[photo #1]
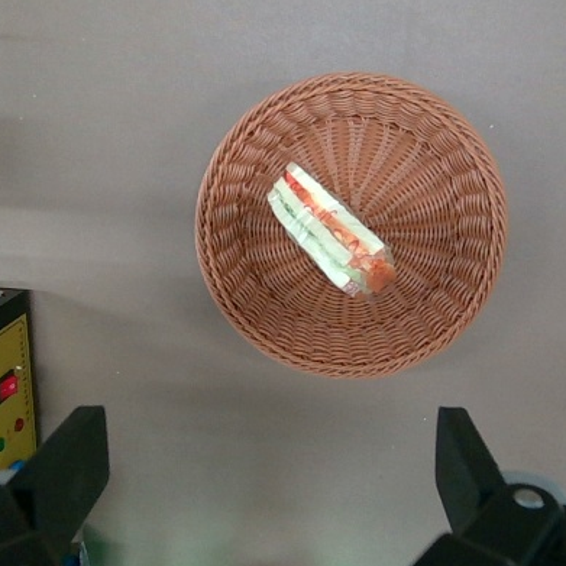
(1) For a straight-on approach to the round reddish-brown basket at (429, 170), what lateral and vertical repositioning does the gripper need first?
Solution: 4.9 inches to the right, 2.0 inches up
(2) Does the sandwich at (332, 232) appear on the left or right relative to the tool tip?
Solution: right
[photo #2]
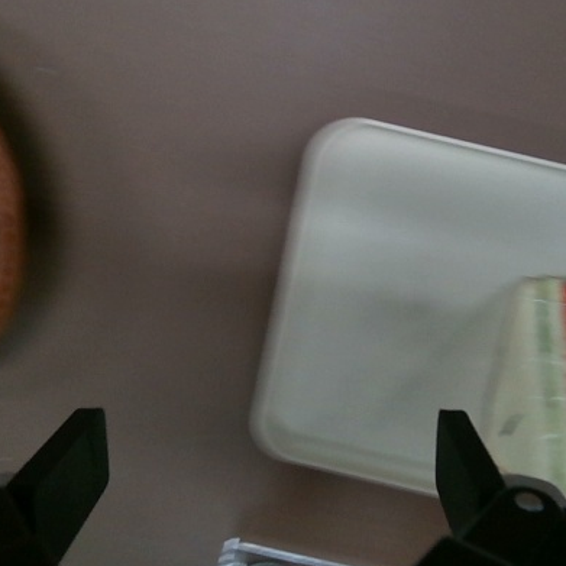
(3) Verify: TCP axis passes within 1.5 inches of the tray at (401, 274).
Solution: no
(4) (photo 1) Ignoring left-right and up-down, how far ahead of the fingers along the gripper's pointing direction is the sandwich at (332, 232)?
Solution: 12.8 inches
